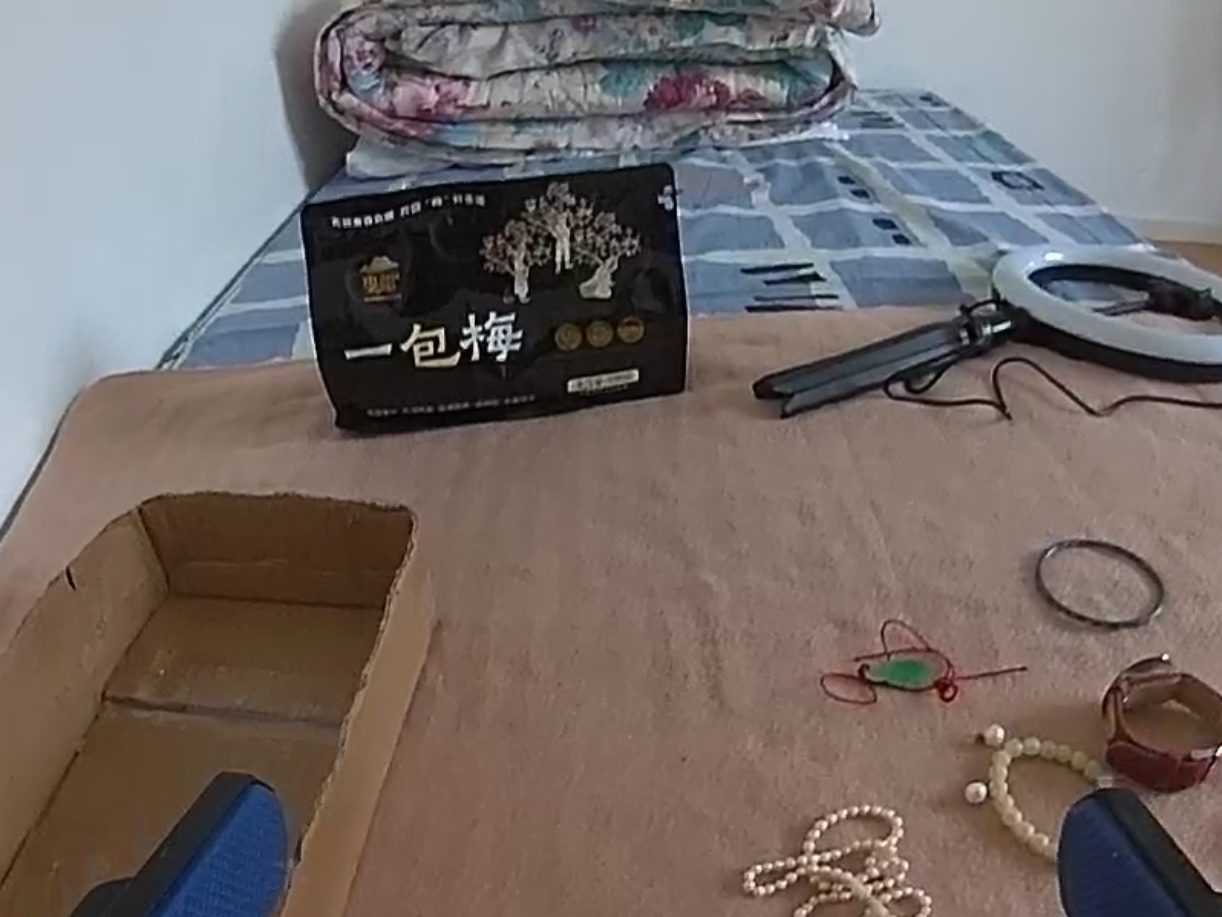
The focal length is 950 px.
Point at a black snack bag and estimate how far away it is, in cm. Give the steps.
Pixel: (498, 299)
Edges: (307, 310), (684, 279)
Size in the image = sqrt((684 - 307)^2 + (310 - 279)^2) = 378 px
True size: about 23.4 cm
Depth = focal length * true size / size in the image = 950 * 23.4 / 378 = 58.8 cm
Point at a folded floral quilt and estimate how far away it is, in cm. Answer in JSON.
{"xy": [599, 28], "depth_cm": 108.9}
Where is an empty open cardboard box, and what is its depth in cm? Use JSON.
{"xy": [173, 730], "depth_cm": 37.5}
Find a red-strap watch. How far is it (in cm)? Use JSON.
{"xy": [1166, 723], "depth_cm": 36.3}
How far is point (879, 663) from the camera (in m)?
0.406
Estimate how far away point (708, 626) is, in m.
0.432
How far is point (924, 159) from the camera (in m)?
1.159
